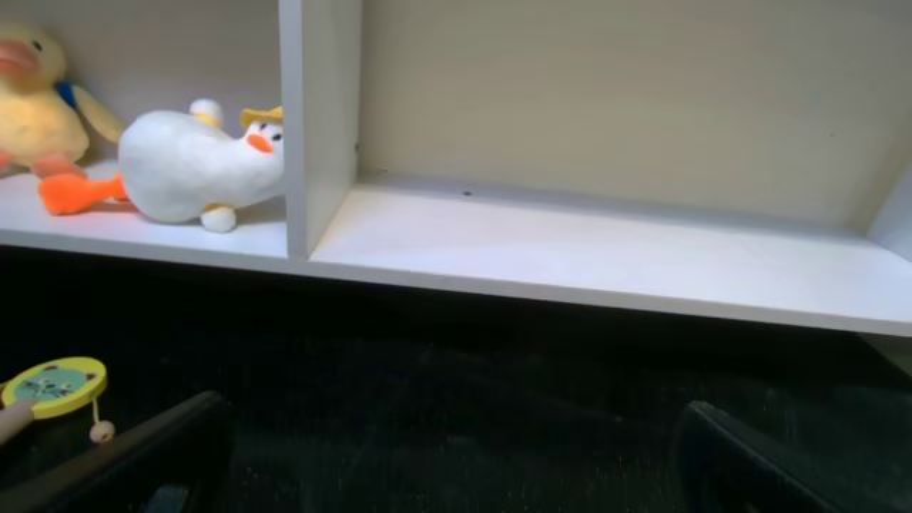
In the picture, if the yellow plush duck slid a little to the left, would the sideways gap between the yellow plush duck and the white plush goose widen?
Yes

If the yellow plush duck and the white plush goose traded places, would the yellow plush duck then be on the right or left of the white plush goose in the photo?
Right

